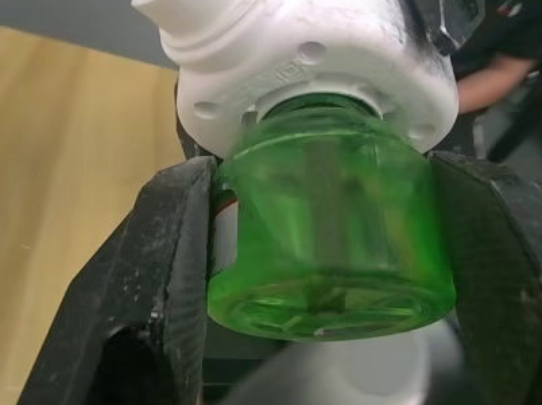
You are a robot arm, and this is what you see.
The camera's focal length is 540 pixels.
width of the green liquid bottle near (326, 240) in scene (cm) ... 3.3
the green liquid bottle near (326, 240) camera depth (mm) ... 75
